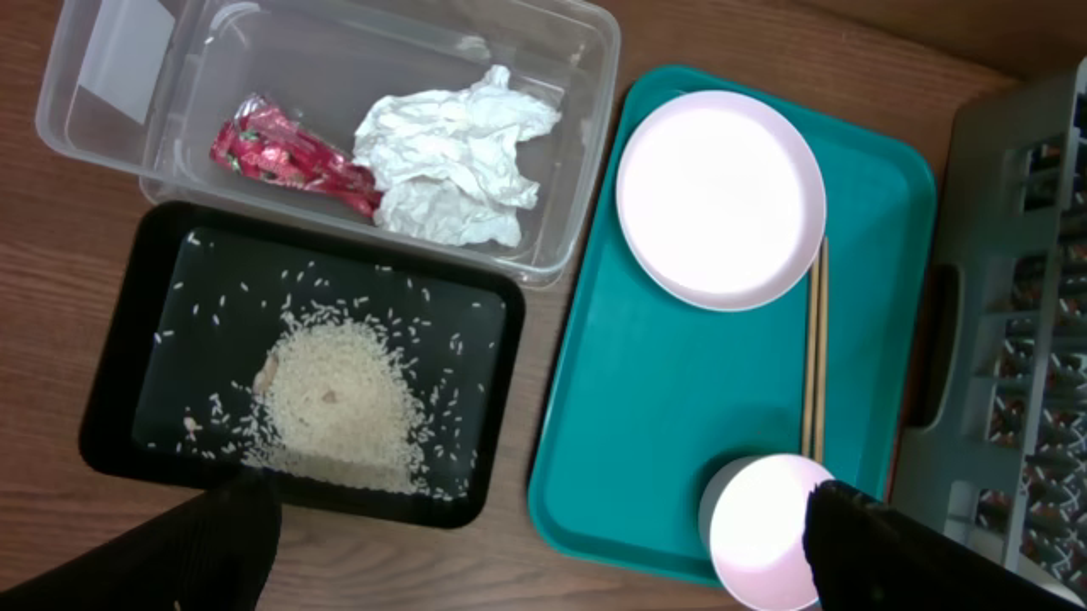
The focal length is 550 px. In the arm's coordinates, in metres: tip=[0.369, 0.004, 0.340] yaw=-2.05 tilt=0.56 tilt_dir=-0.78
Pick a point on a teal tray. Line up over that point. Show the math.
Teal tray: at (676, 389)
Where the gripper would land: (461, 383)
Gap right in the image ≈ 0.179 m
Gap up in the image ≈ -0.005 m
Image right, in the arm's axes = (cos(yaw), sin(yaw)) = (cos(-2.05), sin(-2.05)) = (-0.461, -0.887)
Image up, in the arm's axes = (-sin(yaw), cos(yaw)) = (0.887, -0.461)
Move = gap right · image right + gap up · image up = 0.179 · (-0.461, -0.887) + (-0.005) · (0.887, -0.461) = (-0.087, -0.156) m
Goal = tip + move = (0.369, 0.004) + (-0.087, -0.156) = (0.282, -0.152) m
Distance to move = √((-0.087)² + (-0.156)²) = 0.179 m
Already lined up (within 0.02 m)? 0.179 ≥ 0.02, so no
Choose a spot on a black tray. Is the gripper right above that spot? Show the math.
Black tray: at (163, 370)
Where the gripper would land: (461, 383)
Gap right in the image ≈ -0.215 m
Gap up in the image ≈ 0.009 m
Image right, in the arm's axes = (cos(yaw), sin(yaw)) = (cos(-2.05), sin(-2.05)) = (-0.461, -0.887)
Image up, in the arm's axes = (-sin(yaw), cos(yaw)) = (0.887, -0.461)
Move = gap right · image right + gap up · image up = -0.215 · (-0.461, -0.887) + 0.009 · (0.887, -0.461) = (0.107, 0.187) m
Goal = tip + move = (0.369, 0.004) + (0.107, 0.187) = (0.476, 0.191) m
Distance to move = √(0.107² + 0.187²) = 0.215 m
Lined up (within 0.02 m)? 0.215 ≥ 0.02, so no
